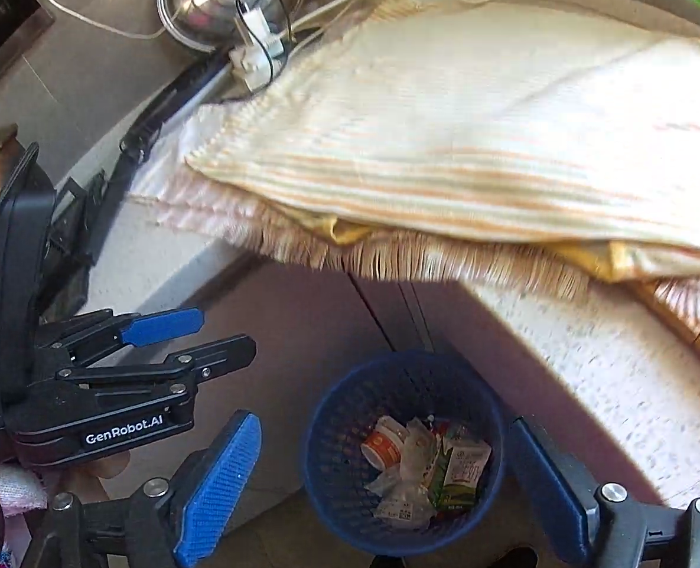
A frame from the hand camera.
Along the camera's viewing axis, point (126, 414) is 11 cm out.
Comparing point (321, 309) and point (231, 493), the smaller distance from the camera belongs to point (231, 493).
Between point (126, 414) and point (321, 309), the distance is 34 cm.
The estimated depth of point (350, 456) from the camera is 51 cm.
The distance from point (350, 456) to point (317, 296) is 26 cm.
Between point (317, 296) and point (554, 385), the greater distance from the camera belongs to point (317, 296).
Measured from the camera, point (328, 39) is 49 cm away.
